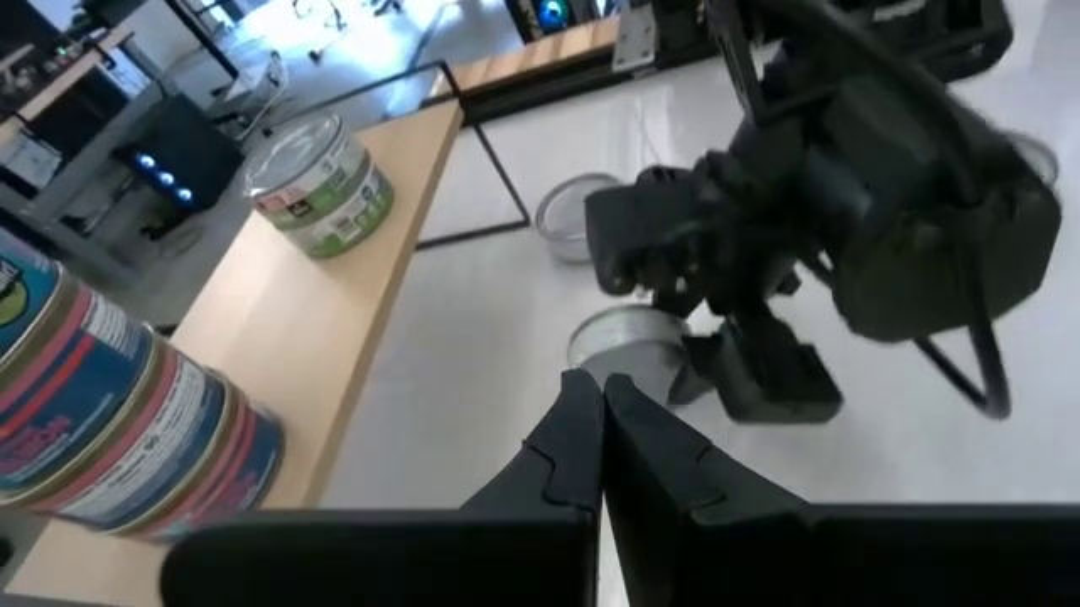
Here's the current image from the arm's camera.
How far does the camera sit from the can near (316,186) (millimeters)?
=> 351 mm
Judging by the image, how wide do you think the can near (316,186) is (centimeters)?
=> 7.9 cm
